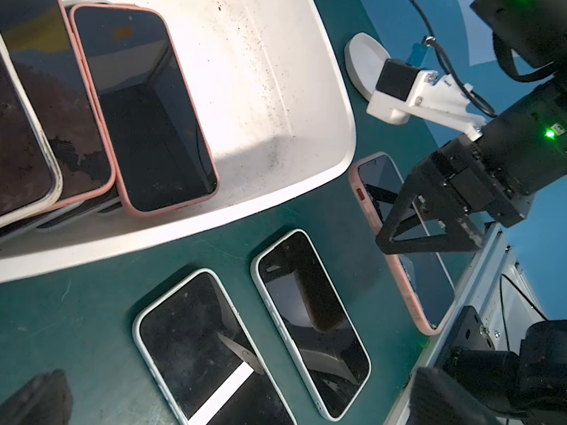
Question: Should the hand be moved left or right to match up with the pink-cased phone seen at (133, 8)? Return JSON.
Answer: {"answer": "left"}

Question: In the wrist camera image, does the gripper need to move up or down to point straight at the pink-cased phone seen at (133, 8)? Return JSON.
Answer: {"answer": "up"}

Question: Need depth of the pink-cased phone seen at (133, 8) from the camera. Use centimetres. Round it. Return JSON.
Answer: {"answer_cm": 27}

